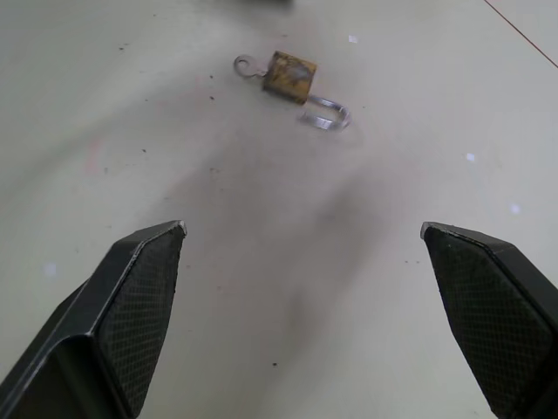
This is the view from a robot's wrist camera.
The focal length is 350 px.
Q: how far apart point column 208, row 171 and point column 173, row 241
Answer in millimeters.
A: about 71mm
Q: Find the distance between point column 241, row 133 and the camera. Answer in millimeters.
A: about 166mm
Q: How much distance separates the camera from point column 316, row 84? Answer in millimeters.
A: about 182mm
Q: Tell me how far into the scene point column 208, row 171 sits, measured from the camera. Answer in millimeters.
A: about 157mm
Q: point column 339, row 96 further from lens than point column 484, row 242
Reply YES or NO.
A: YES
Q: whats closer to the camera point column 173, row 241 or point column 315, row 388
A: point column 173, row 241
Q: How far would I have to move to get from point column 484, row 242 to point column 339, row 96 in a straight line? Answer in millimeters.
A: about 125mm
